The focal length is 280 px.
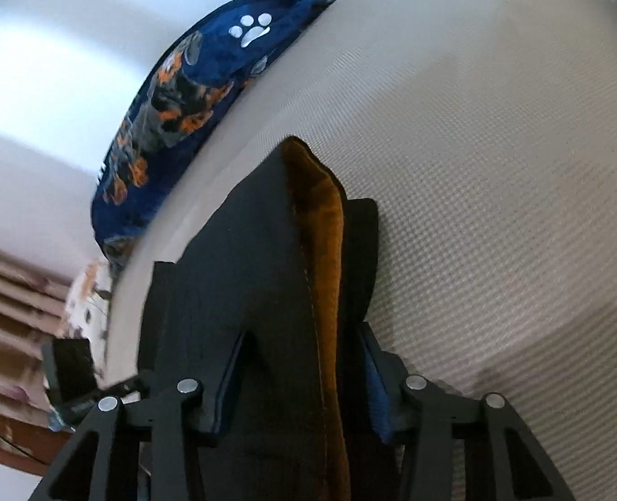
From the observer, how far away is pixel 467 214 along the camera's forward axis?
103 mm

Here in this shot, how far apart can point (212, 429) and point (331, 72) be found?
28.0 centimetres

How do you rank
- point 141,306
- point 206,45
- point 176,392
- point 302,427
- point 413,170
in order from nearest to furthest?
point 176,392 < point 302,427 < point 413,170 < point 206,45 < point 141,306

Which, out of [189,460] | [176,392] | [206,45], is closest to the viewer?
[189,460]

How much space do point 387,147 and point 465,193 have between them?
58 mm

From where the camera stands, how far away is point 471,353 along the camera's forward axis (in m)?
0.083

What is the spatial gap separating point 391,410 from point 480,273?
0.060 m

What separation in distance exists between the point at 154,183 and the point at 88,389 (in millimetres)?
415

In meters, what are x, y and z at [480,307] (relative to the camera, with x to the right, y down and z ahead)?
(0.063, 0.020, 0.087)

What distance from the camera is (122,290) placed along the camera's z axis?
0.646 metres

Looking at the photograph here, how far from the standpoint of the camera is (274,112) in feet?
0.923

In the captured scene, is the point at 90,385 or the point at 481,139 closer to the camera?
the point at 481,139

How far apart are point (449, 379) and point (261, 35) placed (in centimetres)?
48.2

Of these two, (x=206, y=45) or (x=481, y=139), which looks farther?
(x=206, y=45)

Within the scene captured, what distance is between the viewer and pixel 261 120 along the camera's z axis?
300 millimetres

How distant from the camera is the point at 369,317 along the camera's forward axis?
0.120 meters

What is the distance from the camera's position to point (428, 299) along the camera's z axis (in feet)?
0.340

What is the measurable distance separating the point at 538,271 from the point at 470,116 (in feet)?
0.278

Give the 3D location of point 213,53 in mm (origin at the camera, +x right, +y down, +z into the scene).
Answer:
(-147, -318, 347)

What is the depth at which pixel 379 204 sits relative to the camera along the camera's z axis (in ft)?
0.454

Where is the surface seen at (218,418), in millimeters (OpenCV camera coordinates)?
(-25, 47, 65)

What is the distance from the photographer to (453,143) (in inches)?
4.60

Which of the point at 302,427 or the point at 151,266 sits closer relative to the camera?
the point at 302,427
